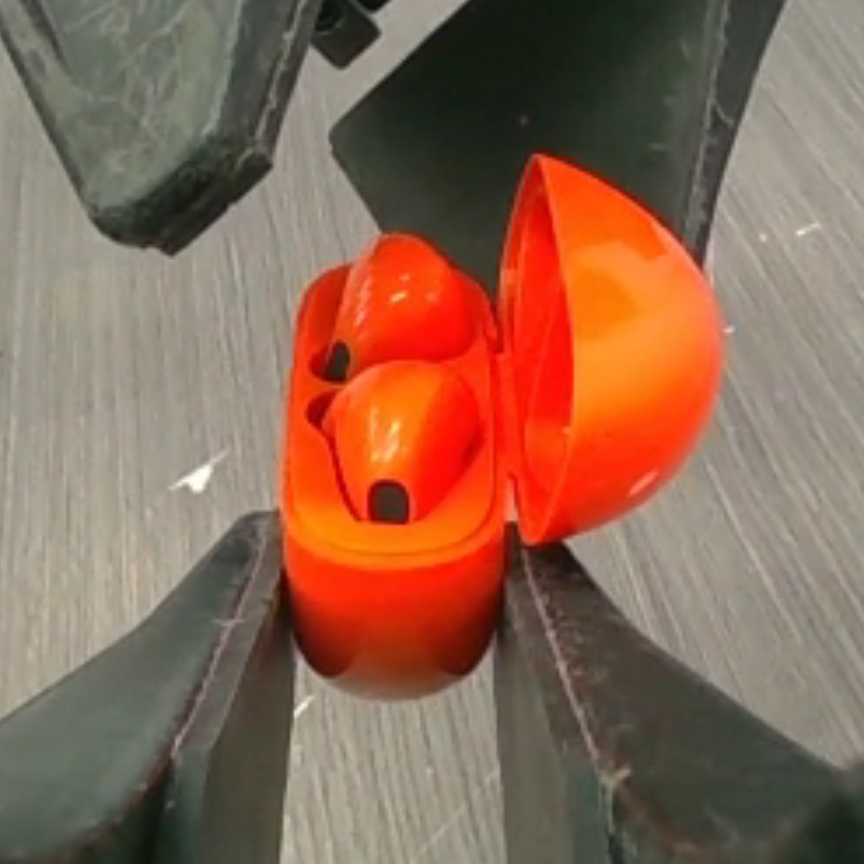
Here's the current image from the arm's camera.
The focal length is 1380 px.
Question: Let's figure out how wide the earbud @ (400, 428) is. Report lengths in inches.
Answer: about 0.5 inches

